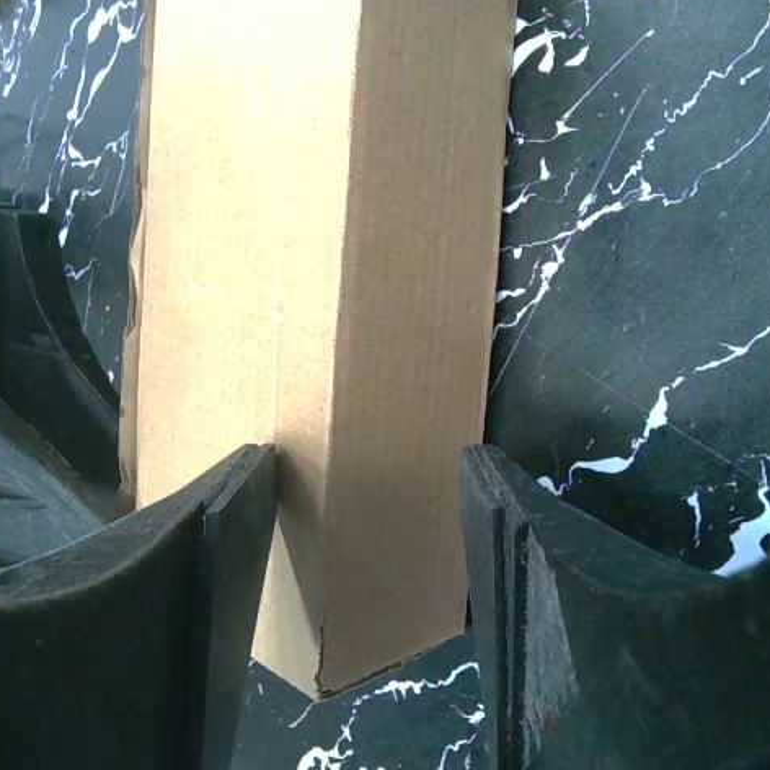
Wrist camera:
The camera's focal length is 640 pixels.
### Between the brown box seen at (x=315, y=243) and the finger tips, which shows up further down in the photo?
The finger tips.

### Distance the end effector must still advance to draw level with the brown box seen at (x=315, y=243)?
2.8 cm.

